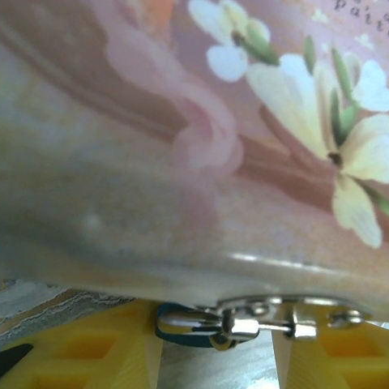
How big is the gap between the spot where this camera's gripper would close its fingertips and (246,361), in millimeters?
36

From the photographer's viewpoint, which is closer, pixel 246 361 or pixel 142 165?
pixel 142 165

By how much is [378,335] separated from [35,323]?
0.091 meters

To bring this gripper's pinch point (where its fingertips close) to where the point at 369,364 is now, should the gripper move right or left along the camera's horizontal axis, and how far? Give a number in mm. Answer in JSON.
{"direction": "right", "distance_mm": 25}

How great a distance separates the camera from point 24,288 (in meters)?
0.096

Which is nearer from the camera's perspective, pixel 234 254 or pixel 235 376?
pixel 234 254

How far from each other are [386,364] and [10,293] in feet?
0.316

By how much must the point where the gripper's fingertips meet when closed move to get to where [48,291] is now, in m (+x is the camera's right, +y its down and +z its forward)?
(-0.051, -0.006, 0.005)

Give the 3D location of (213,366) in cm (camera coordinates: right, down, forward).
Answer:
(0.7, 6.0, 11.0)

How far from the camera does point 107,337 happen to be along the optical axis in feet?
0.235

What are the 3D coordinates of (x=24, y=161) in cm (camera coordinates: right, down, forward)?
(-2.4, -0.5, 4.6)

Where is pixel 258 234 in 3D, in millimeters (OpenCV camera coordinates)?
(10, 6, 51)

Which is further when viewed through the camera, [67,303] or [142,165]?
[67,303]

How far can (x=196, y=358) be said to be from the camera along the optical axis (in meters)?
0.108

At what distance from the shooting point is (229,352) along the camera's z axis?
4.45 inches

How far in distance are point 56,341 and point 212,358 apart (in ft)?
0.201

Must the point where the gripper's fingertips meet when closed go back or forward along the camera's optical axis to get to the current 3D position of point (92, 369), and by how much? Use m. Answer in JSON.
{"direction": "back", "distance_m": 0.034}

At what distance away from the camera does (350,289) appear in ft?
0.172

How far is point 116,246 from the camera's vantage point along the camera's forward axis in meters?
0.047

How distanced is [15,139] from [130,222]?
0.020 meters

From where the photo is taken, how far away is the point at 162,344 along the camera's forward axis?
9.5 cm

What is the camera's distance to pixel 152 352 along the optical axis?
0.084m

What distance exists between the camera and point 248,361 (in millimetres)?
115

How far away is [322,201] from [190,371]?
0.264 ft
